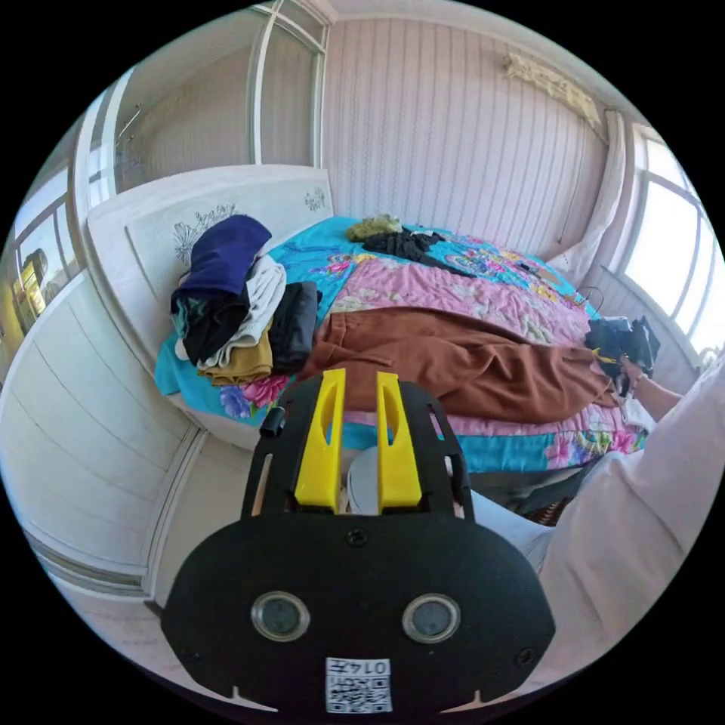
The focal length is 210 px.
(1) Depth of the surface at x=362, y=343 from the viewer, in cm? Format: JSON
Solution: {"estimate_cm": 62.5}
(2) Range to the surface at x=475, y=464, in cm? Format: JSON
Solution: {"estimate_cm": 47.1}
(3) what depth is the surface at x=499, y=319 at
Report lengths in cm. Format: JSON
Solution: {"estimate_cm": 82.1}
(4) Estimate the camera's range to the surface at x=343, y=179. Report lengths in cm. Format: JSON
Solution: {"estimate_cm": 175.3}
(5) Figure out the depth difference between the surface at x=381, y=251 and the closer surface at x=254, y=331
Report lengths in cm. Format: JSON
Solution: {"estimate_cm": 76.5}
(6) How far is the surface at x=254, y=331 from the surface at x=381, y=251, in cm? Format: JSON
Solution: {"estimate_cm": 106.9}
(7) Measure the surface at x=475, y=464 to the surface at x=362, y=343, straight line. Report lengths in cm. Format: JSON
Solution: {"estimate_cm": 45.8}
